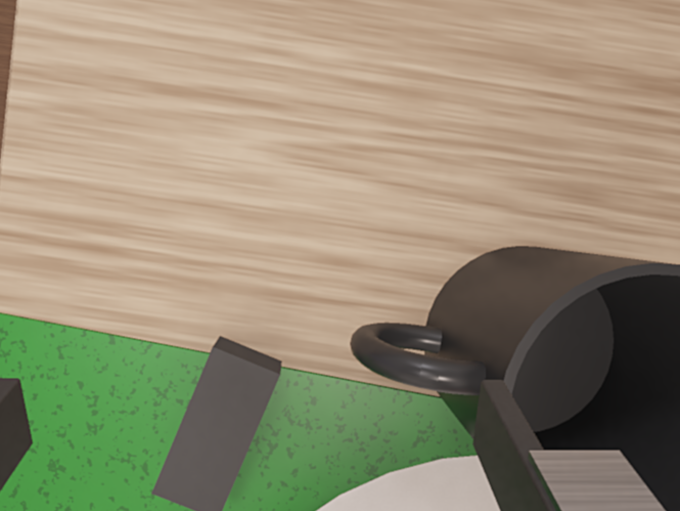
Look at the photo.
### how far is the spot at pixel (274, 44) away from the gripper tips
6.7 inches.

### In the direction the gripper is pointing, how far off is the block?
Estimated 3.5 inches.

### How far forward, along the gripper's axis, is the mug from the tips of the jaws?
Approx. 4.4 inches.

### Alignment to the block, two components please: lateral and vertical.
0.9 inches left and 2.8 inches down.

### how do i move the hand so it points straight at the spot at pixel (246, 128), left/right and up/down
Needs 0.5 inches left and 1.4 inches up to point at the spot at pixel (246, 128).

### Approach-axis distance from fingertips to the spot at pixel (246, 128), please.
I'd say 5.7 inches.

